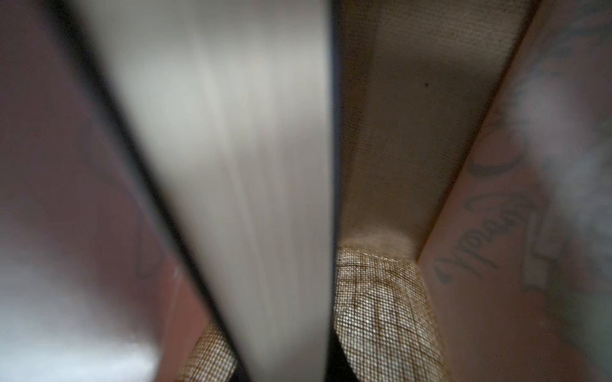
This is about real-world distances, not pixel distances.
Operator: Based on this photo, what's the distance between point (338, 357) and point (254, 368)?
Robot: 0.023 meters
Operator: Need depth of point (280, 331) from the camera.
Robot: 0.074 meters
Operator: distance from camera to point (287, 308)?
Robot: 0.065 meters
Operator: In this picture, how far from the camera is point (298, 328)?
Robot: 0.070 meters
Operator: At what distance from the camera does point (338, 357) appear?
Robot: 0.061 meters
Operator: How far from the camera would you say point (254, 368) is?
Robot: 0.059 meters
Operator: Find the depth of point (290, 325).
Robot: 0.063 meters
